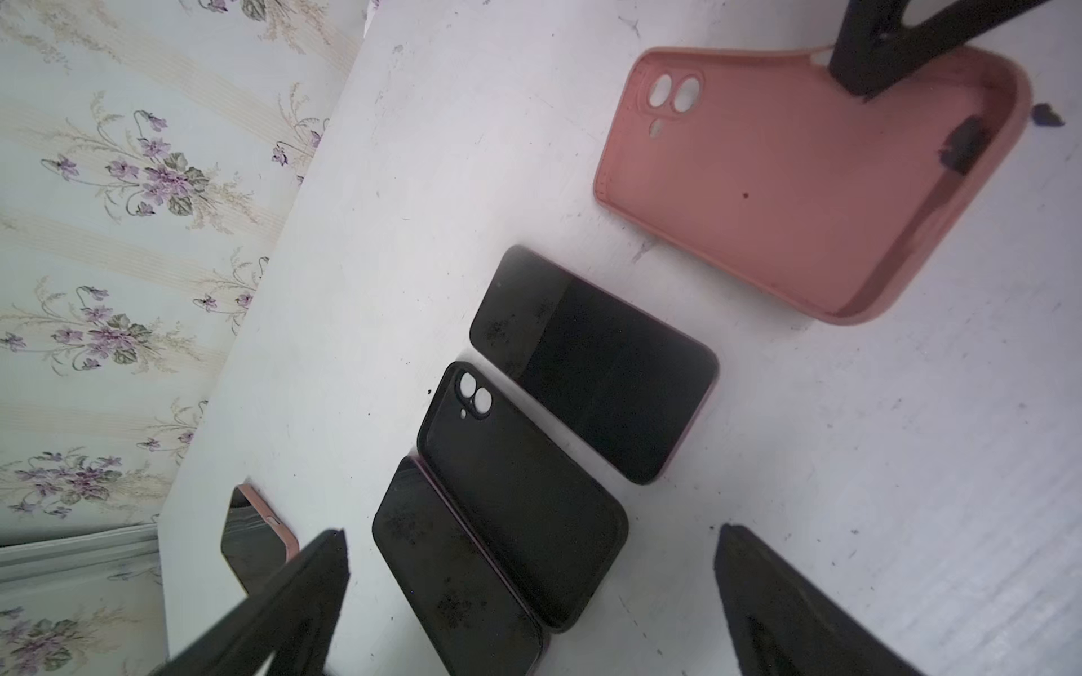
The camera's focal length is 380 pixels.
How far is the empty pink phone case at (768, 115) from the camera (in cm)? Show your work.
Real size ~ 15.4 cm
Edges: (645, 52), (961, 214)
Apparent size = sqrt((961 - 645)**2 + (214 - 52)**2) = 355 px
Depth = focal length * real size / apparent size = 380 * 15.4 / 355 = 16.5 cm
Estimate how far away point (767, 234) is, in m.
0.163
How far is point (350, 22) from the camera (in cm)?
48.2
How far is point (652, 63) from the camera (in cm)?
20.4
